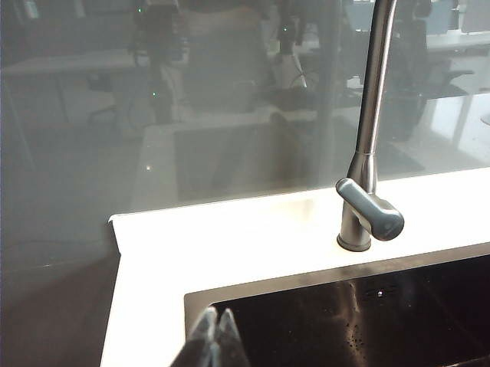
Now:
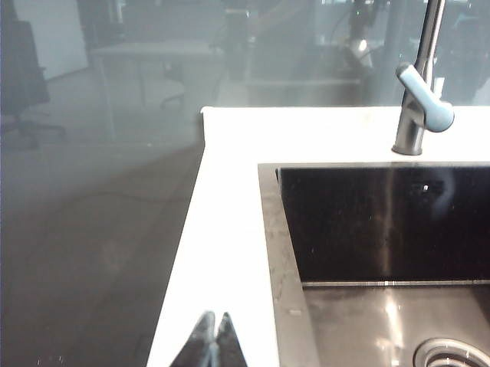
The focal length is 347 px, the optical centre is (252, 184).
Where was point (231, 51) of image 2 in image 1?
[137, 150]
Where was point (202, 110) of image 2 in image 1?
[111, 219]
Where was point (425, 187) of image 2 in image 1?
[380, 293]
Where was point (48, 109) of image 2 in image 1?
out of view
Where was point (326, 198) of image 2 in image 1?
[272, 324]
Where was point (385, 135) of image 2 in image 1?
[328, 218]
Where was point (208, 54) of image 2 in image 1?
[108, 156]
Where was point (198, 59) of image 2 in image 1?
[97, 163]
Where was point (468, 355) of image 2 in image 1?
out of view
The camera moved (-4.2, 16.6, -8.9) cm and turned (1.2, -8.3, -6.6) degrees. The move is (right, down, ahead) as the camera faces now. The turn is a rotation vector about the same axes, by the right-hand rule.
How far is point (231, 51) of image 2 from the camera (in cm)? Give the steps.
In image 1: (137, 150)
Lens distortion: small
Corrected for the turn = (137, 150) rotated by (-1.2, 8.3, 6.6) degrees = (195, 149)
Parallax in y = 149 - 51 = 98 px
Pixels from centre = 149 - 184 = -35 px
Depth = (focal length × move down - pixels from centre × move ahead) / parallax = (347 × 16.6 - (-35) × (-8.9)) / 98 = (5760.2 - 311.5) / 98 = 5448.7 / 98 = 55.6 cm
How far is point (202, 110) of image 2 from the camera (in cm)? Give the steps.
In image 1: (111, 219)
Lens distortion: small
Corrected for the turn = (111, 219) rotated by (-1.2, 8.3, 6.6) degrees = (163, 212)
Parallax in y = 212 - 110 = 102 px
Pixels from centre = 212 - 184 = 28 px
Depth = (focal length × move down - pixels from centre × move ahead) / parallax = (347 × 16.6 - 28 × (-8.9)) / 102 = (5760.2 - (-249.2)) / 102 = 6009.4 / 102 = 58.9 cm
